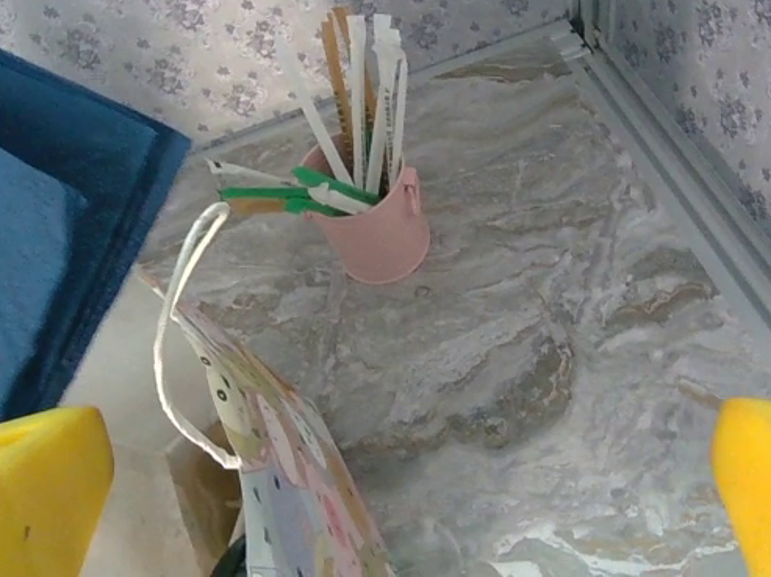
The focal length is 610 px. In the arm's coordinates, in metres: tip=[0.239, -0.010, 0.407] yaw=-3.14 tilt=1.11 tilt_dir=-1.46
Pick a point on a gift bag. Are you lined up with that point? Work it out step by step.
Gift bag: pixel (307, 521)
Spot straight below the gripper: below the image
Gap right in the image ≈ -0.097 m
Gap up in the image ≈ 0.025 m
Image right, in the arm's axes = (cos(yaw), sin(yaw)) = (cos(-3.14), sin(-3.14)) = (-1.000, -0.002)
Image up, in the arm's axes = (-sin(yaw), cos(yaw)) = (0.002, -1.000)
Move = gap right × image right + gap up × image up = -0.097 × (-1.000, -0.002) + 0.025 × (0.002, -1.000) = (0.097, -0.025) m
Goal = tip + move = (0.239, -0.010) + (0.097, -0.025) = (0.336, -0.035) m
Length of the move = √(0.097² + (-0.025)²) = 0.100 m
Lined up (within 0.02 m)? 0.100 ≥ 0.02, so no
